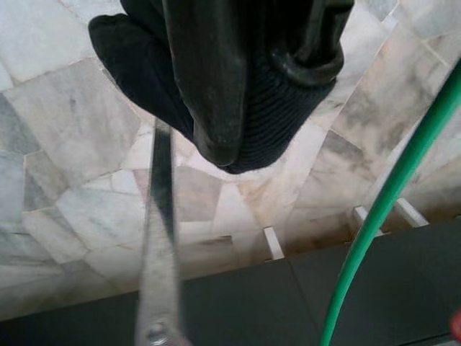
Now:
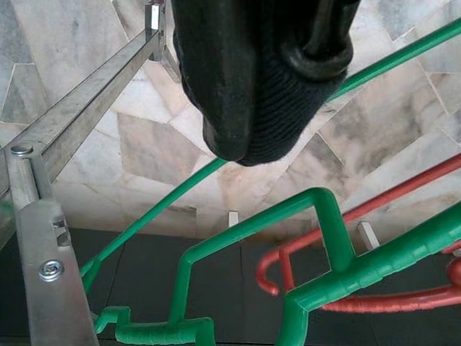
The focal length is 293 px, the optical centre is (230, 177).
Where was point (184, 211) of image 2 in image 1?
[220, 242]
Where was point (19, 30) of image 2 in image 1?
[21, 124]
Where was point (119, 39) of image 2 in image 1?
[117, 102]
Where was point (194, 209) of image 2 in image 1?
[229, 237]
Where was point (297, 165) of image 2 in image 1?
[318, 165]
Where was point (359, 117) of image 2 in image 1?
[367, 103]
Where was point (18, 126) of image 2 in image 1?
[42, 211]
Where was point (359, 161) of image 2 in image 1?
[378, 143]
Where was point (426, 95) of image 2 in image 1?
[428, 61]
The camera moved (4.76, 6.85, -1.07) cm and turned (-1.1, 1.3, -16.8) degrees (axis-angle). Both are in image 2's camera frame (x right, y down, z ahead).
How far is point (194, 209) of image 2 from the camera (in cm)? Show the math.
In image 1: (229, 237)
Lens distortion: small
Without the rotation = (229, 237) rotated by (1.1, -1.3, 16.8) degrees = (206, 227)
Disparity in y = 227 - 209 = 18 px
Pixels from centre = 227 - 177 = 50 px
Depth = (focal length * move down - pixels from centre * move ahead) / disparity = (293 * 6.85 - 50 * (-1.07)) / 18 = (2007.05 - (-53.5)) / 18 = 2060.55 / 18 = 114.5 cm
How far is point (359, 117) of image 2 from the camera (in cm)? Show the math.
In image 1: (367, 103)
Lens distortion: small
Without the rotation = (367, 103) rotated by (1.1, -1.3, 16.8) degrees = (376, 139)
Disparity in y = 139 - 117 = 22 px
Pixels from centre = 139 - 177 = -38 px
Depth = (focal length * move down - pixels from centre * move ahead) / disparity = (293 * 6.85 - (-38) * (-1.07)) / 22 = (2007.05 - 40.66) / 22 = 1966.39 / 22 = 89.4 cm
